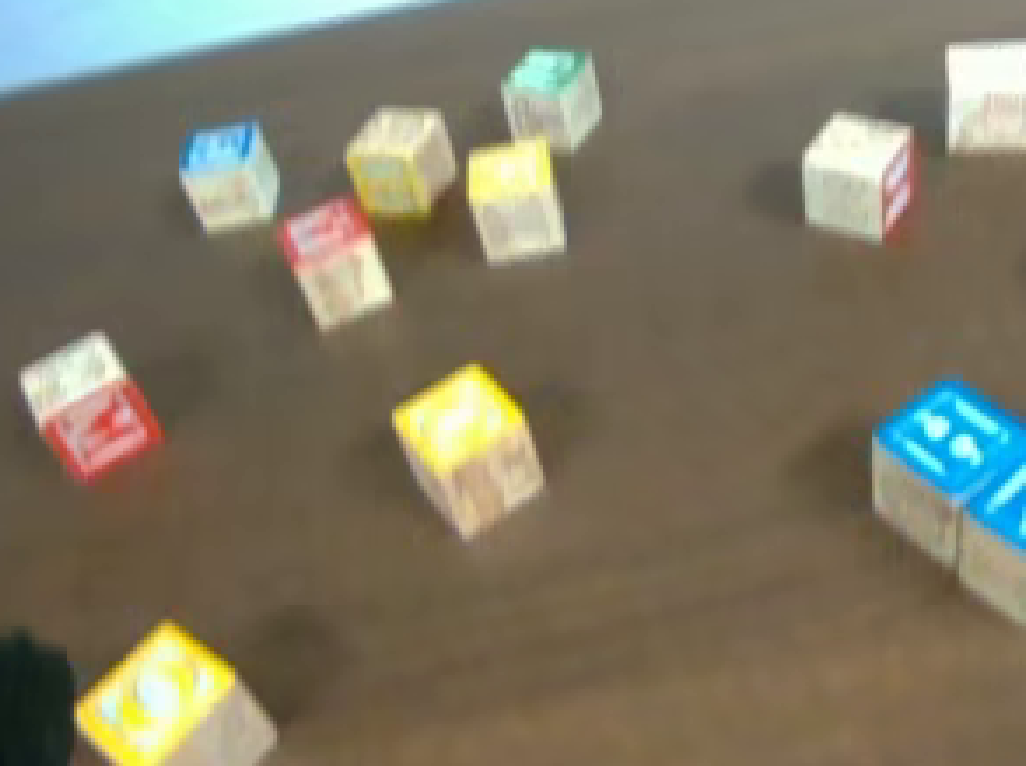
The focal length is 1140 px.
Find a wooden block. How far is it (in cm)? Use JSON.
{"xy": [460, 424], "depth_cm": 32.9}
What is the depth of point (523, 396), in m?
0.377
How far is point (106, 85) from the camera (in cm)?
60.5
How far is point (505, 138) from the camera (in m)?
0.501
